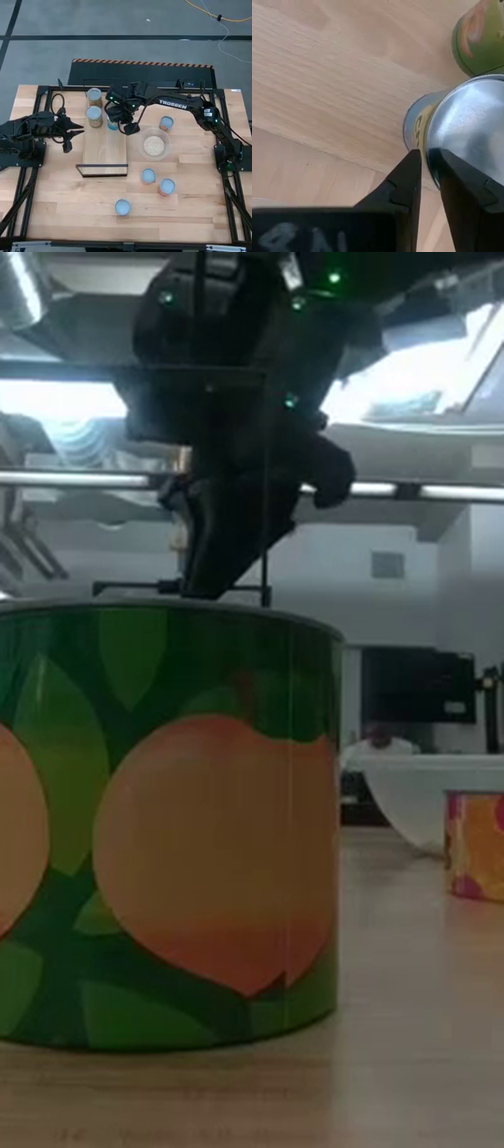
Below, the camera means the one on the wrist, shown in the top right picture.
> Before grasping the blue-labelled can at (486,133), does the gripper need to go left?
no
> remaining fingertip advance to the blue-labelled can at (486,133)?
roughly 0.9 cm
